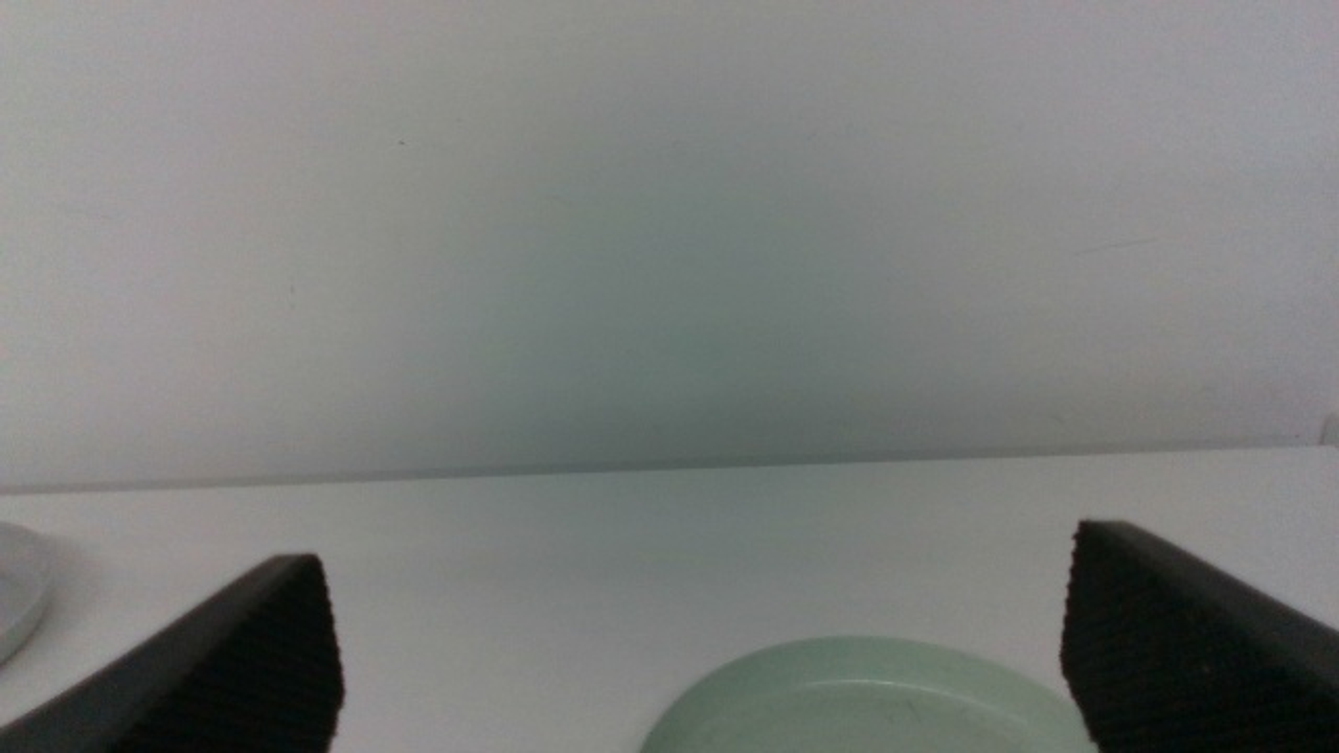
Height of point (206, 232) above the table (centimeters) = 14.9
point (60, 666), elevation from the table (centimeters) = 0.0
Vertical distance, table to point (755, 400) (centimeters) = 1.8
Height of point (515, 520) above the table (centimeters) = 0.0
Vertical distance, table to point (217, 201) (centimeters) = 17.0
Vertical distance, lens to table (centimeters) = 28.2
